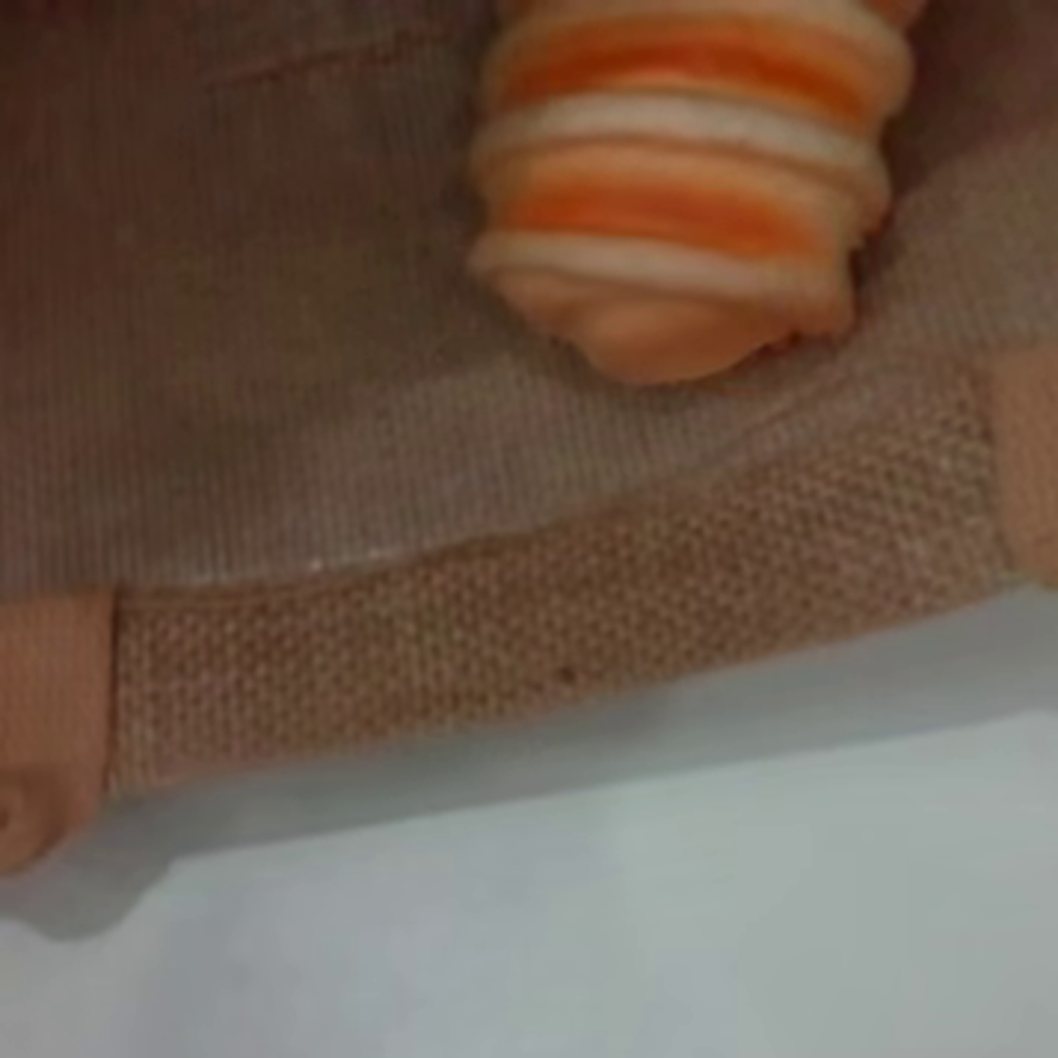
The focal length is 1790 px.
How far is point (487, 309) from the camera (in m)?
0.273
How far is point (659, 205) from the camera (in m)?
0.233
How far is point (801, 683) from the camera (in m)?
0.253
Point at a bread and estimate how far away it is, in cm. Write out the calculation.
Pixel: (689, 161)
Endpoints: (478, 192), (890, 192)
Size in pixels = 890 - 478 = 412 px
Actual size: about 5.5 cm
Depth = focal length * actual size / size in pixels = 1790 * 5.5 / 412 = 23.9 cm
